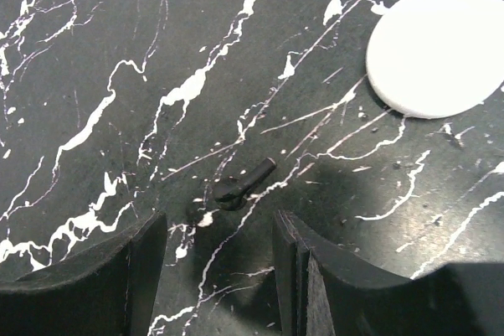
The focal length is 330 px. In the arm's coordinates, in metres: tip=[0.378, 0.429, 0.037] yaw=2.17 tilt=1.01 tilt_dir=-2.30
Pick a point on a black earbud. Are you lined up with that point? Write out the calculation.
Black earbud: pixel (231, 190)
Going straight down, the gripper lands at: (229, 215)
Error right in the image ≈ 0.001 m
Error up in the image ≈ 0.012 m
Image right, in the arm's axes = (cos(yaw), sin(yaw)) = (cos(2.17), sin(2.17)) = (-0.564, 0.826)
Image up, in the arm's axes = (-sin(yaw), cos(yaw)) = (-0.826, -0.564)
Move = error right · image right + error up · image up = 0.001 · (-0.564, 0.826) + 0.012 · (-0.826, -0.564) = (-0.010, -0.006) m
Goal = tip + move = (0.378, 0.429) + (-0.010, -0.006) = (0.368, 0.423) m
Length of the move = √((-0.010)² + (-0.006)²) = 0.012 m
Lined up (within 0.02 m)? 0.012 < 0.02, so yes
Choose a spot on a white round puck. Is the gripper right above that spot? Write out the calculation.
White round puck: pixel (435, 50)
Going straight down, the gripper lands at: (229, 215)
Error right in the image ≈ 0.088 m
Error up in the image ≈ 0.062 m
Image right, in the arm's axes = (cos(yaw), sin(yaw)) = (cos(2.17), sin(2.17)) = (-0.564, 0.826)
Image up, in the arm's axes = (-sin(yaw), cos(yaw)) = (-0.826, -0.564)
Move = error right · image right + error up · image up = 0.088 · (-0.564, 0.826) + 0.062 · (-0.826, -0.564) = (-0.101, 0.038) m
Goal = tip + move = (0.378, 0.429) + (-0.101, 0.038) = (0.277, 0.467) m
Length of the move = √((-0.101)² + 0.038²) = 0.108 m
Lined up (within 0.02 m)? 0.108 ≥ 0.02, so no
